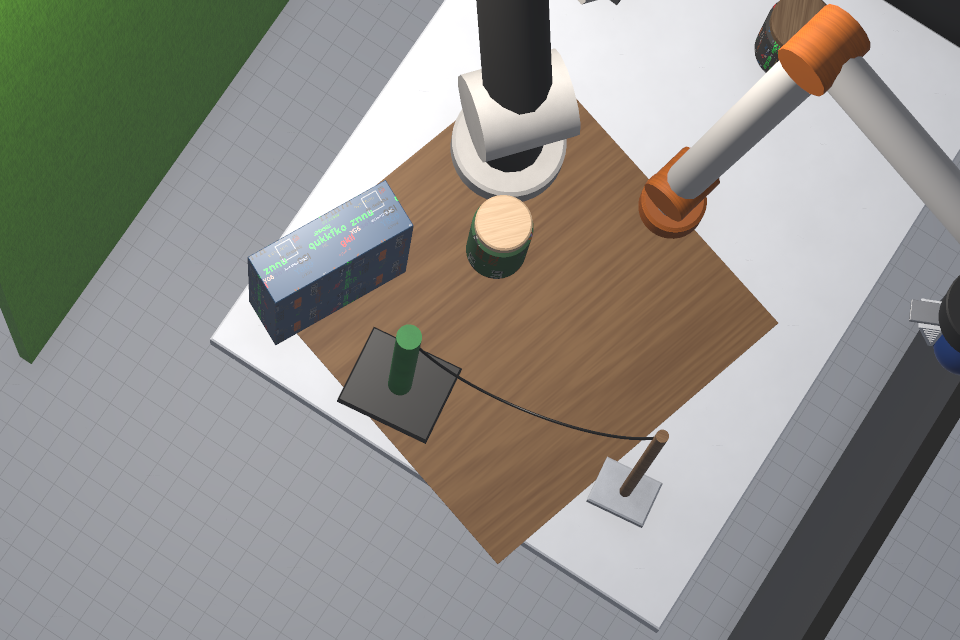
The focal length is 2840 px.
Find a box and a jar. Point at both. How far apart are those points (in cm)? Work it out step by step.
Box: at (329, 262), depth ≈ 292.6 cm
Jar: at (499, 237), depth ≈ 302.1 cm
Offset across the image ≈ 17.8 cm
Depth offset = 302.1 - 292.6 = 9.5 cm
Straight-line distance = √(offset across the image² + depth offset²) = √(17.8² + 9.5²) = 20.2 cm
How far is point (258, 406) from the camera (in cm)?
396.8
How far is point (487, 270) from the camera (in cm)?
310.0
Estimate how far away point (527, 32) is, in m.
2.864
